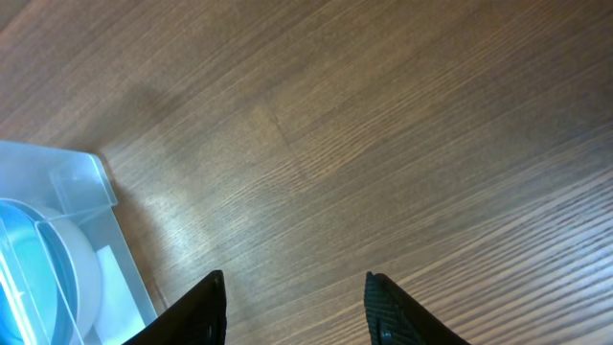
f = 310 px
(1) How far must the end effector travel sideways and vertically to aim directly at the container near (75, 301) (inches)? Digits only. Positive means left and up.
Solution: [8.8, -6.6]
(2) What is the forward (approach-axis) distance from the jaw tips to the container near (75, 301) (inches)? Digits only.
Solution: 5.8
